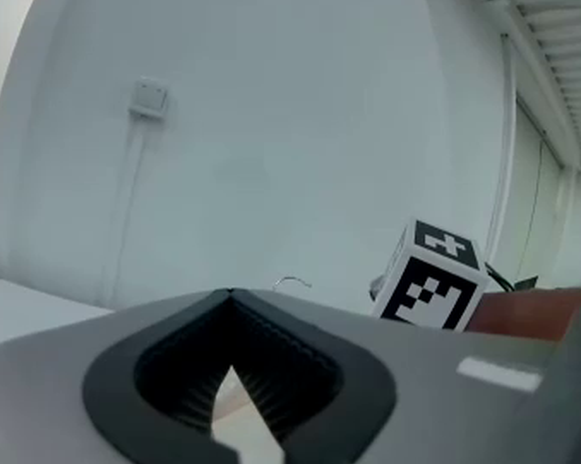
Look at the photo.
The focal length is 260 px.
Question: Is the camera closer to the point at (283, 230) than to the point at (333, 285)?
Answer: Yes.

Question: Compared with the point at (84, 274), is the point at (432, 41) farther from the camera?
Answer: Yes.

Question: Is it the point at (379, 23) or the point at (384, 298) that's farther from the camera?
Answer: The point at (379, 23).

Question: What's the depth to the point at (350, 300)?
Answer: 39.3 inches.

